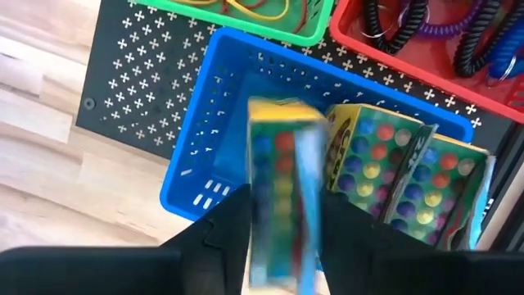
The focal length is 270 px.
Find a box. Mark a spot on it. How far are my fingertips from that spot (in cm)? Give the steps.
Where the fingertips would meet: at (285, 195), depth: about 10.9 cm
Box: at (286, 128), depth: about 9.4 cm
Ahead = object depth - fingertip depth = 9.4 - 10.9 = -1.5 cm
Right of the fingertips: about -0.1 cm
Down from the fingertips: about -2.6 cm
Distance = sqrt(ahead^2 + right^2 + down^2) = sqrt((-1.5)^2 + (-0.1)^2 + (-2.6)^2) = 3.0 cm
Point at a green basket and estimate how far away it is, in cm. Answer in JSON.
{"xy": [259, 27], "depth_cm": 14.0}
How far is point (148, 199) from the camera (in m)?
0.376
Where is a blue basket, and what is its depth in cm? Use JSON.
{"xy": [250, 68], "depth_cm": 19.0}
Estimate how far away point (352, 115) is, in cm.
10.9
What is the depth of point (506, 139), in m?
0.319
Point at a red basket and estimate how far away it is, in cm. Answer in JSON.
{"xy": [422, 60], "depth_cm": 18.6}
